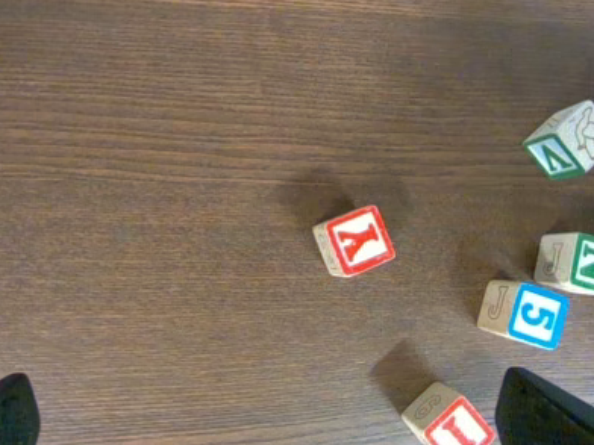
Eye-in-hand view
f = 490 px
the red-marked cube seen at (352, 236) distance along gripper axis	15.3cm.
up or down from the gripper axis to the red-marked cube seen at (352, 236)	Down.
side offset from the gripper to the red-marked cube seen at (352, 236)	4.1cm right.
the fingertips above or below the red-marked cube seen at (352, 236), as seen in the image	Below.
